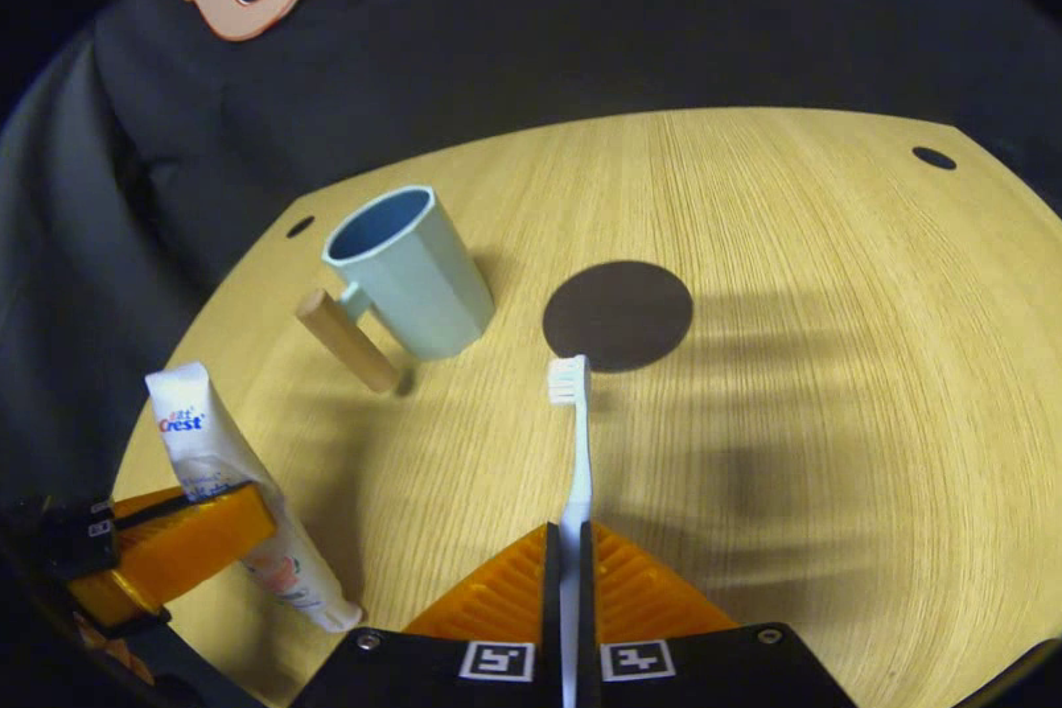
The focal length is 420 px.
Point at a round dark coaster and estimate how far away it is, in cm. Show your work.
Pixel: (620, 312)
Opposite edges: (544, 317), (691, 317)
Span in pixels = 691 − 544 = 147 px
True span ≈ 9.2 cm
Distance from the camera = focal length × true span ÷ span in pixels = 420 × 9.2 ÷ 147 = 26.3 cm
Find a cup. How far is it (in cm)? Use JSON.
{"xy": [396, 255], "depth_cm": 20.5}
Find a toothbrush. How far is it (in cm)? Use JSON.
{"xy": [567, 371], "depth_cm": 18.9}
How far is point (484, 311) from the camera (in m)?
0.27
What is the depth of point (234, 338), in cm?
38.3
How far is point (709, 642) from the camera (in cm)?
6.4
